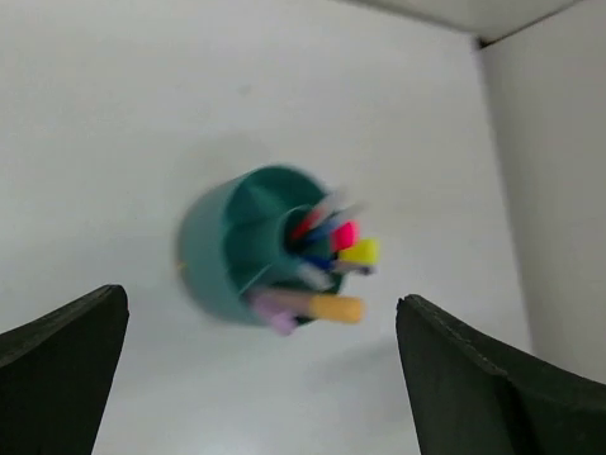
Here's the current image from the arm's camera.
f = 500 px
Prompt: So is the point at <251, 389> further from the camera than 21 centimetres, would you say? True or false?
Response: True.

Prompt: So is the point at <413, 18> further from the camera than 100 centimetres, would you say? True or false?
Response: False.

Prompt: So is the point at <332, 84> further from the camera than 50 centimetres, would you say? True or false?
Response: True.

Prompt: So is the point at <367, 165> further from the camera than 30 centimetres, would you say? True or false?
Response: True.

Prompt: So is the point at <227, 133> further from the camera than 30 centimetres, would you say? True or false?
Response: True.

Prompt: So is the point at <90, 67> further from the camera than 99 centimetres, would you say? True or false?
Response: False.

